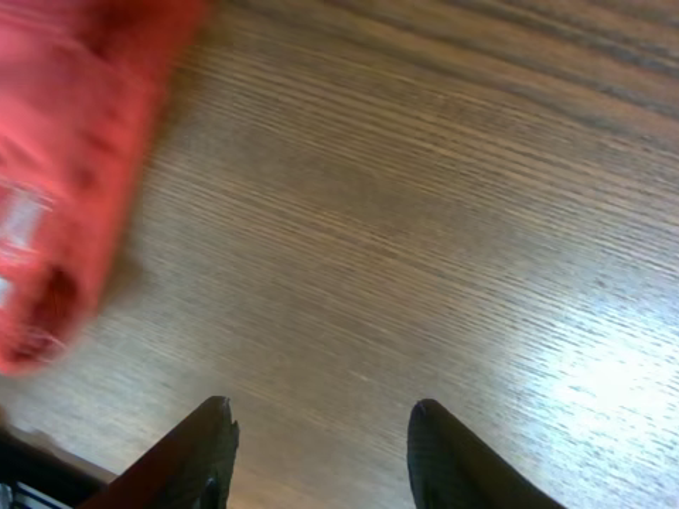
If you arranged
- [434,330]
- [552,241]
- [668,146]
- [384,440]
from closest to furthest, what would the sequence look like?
[668,146] < [552,241] < [434,330] < [384,440]

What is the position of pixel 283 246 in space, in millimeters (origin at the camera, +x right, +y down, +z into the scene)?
(-24, -3, 195)

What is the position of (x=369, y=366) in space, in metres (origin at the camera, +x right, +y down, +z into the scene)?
(0.014, 0.051, 0.210)

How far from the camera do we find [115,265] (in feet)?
0.738

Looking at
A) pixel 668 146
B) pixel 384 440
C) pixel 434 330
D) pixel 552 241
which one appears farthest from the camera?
pixel 384 440

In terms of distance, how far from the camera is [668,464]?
7.50 inches

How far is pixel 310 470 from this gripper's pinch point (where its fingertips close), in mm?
177

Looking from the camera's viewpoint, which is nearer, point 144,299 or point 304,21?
point 304,21

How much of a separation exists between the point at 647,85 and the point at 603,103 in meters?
0.012

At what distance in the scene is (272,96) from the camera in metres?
0.169

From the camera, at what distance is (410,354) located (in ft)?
0.659

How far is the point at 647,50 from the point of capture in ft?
0.443

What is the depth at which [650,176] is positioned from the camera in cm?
14.9

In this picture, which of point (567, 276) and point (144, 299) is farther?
point (144, 299)

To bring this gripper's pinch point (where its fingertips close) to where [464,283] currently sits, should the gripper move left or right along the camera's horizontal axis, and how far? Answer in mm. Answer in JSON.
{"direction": "right", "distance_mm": 53}

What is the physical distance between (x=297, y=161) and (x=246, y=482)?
0.656 feet

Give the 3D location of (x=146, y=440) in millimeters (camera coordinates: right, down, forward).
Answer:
(-121, 116, 281)

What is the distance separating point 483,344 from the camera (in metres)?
0.190

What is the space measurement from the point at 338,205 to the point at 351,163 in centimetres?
1.8

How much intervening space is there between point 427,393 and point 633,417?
0.080m

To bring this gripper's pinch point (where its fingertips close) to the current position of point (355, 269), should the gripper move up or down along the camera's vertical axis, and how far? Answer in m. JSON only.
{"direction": "up", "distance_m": 0.028}

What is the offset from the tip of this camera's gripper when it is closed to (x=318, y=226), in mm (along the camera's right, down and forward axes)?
(-4, -46, 92)

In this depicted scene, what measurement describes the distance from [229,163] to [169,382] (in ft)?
0.449

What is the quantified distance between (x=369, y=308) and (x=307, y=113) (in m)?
0.084

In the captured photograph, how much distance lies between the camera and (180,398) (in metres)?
0.255

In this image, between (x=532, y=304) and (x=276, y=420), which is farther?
(x=276, y=420)

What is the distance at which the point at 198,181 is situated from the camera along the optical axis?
7.57 inches
